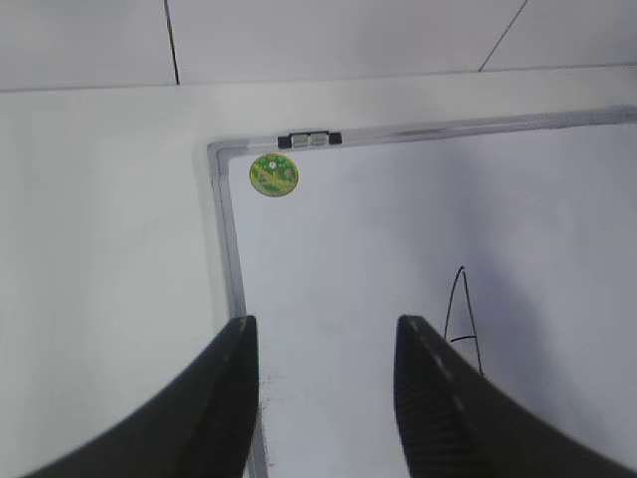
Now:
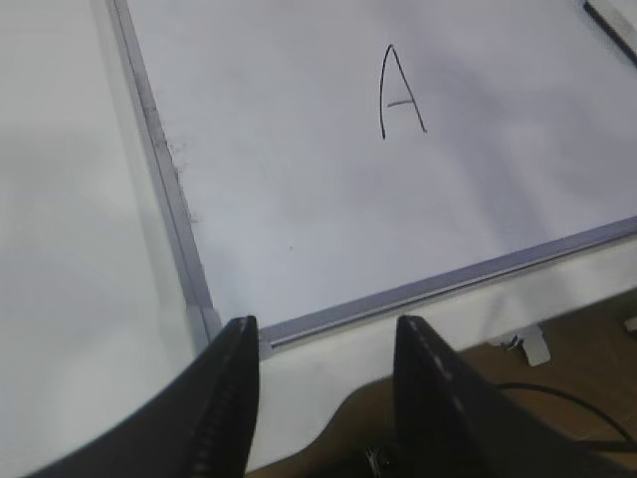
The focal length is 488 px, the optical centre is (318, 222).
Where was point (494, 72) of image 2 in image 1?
[555, 304]
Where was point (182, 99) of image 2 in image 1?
[271, 324]
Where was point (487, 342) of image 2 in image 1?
out of view
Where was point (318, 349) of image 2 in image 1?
out of view
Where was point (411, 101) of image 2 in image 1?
[473, 335]
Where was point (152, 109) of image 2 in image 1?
hidden
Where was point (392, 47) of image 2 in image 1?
[463, 269]
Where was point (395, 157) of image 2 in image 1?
hidden
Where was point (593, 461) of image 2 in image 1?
on the gripper
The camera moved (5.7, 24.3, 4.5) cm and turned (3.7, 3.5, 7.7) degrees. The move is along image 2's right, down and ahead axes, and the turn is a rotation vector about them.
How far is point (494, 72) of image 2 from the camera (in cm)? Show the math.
In image 1: (555, 304)
Lens distortion: small
Corrected for the turn = (555, 304) rotated by (-3.7, -3.5, -7.7) degrees = (532, 304)
Shift in y = 304 - 72 = 232 px
Pixels from centre = 304 - 222 = 82 px
Depth = (focal length * move down - pixels from centre * move ahead) / shift = (488 * 24.3 - 82 * 4.5) / 232 = (11858.4 - 369) / 232 = 11489.4 / 232 = 49.5 cm
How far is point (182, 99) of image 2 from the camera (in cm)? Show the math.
In image 1: (271, 324)
Lens distortion: small
Corrected for the turn = (271, 324) rotated by (-3.7, -3.5, -7.7) degrees = (256, 366)
Shift in y = 366 - 99 = 267 px
Pixels from centre = 366 - 222 = 144 px
Depth = (focal length * move down - pixels from centre * move ahead) / shift = (488 * 24.3 - 144 * 4.5) / 267 = (11858.4 - 648) / 267 = 11210.4 / 267 = 42.0 cm
